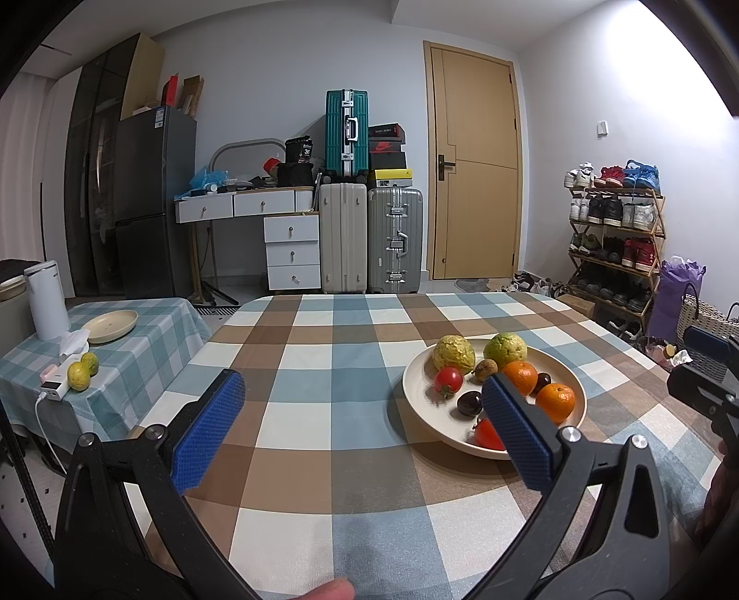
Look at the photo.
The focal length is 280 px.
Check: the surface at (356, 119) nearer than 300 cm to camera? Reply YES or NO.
YES
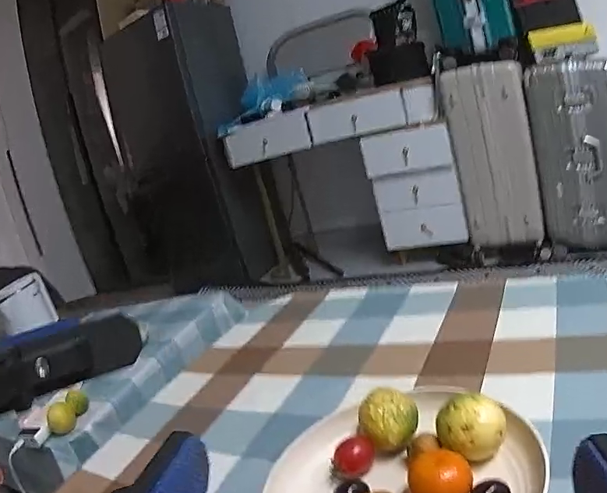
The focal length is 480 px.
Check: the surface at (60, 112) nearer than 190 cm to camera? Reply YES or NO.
NO
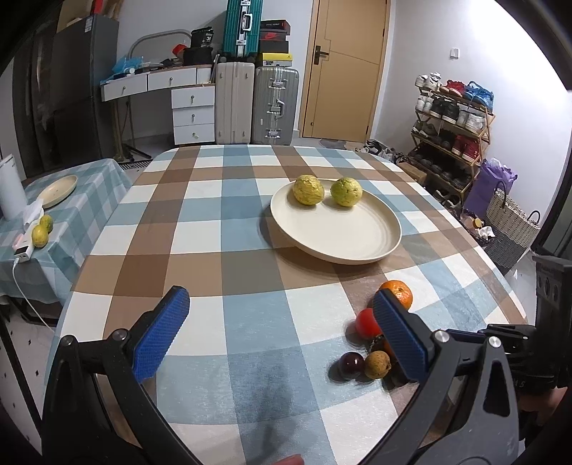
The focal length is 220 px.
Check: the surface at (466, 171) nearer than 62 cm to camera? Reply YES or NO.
NO
